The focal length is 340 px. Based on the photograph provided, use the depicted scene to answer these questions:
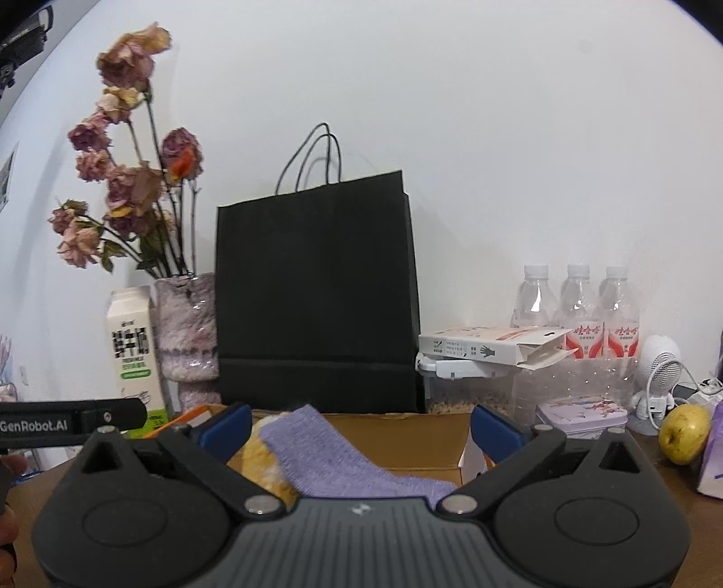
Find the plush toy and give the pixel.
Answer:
[262,457]

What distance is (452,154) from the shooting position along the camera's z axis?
0.407m

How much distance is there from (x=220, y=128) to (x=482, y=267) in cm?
50.0

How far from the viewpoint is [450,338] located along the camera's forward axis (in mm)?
348

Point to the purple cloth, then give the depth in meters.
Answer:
(326, 452), 0.214 meters

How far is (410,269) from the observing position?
1.100 feet

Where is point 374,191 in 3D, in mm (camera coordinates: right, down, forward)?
(12, -138, 326)

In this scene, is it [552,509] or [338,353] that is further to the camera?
[338,353]

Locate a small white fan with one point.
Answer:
[660, 367]

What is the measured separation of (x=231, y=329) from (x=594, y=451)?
0.399 metres

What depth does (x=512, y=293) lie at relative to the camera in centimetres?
41.4

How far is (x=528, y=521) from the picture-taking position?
0.047 metres

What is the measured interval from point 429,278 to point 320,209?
0.173 m

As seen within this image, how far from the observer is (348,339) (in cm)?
35.5

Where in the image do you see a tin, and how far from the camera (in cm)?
[583,414], 29.4 cm

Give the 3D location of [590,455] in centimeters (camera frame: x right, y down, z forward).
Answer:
(5.7, 3.2, 6.5)

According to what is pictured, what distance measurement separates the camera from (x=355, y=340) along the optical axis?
353mm

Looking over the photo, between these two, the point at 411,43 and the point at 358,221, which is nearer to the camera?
the point at 358,221

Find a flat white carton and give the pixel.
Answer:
(488, 346)

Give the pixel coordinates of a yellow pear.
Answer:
(685, 434)

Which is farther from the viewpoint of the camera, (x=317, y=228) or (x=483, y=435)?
(x=317, y=228)

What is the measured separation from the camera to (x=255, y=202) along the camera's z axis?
37.5cm

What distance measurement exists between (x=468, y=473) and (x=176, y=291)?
411mm
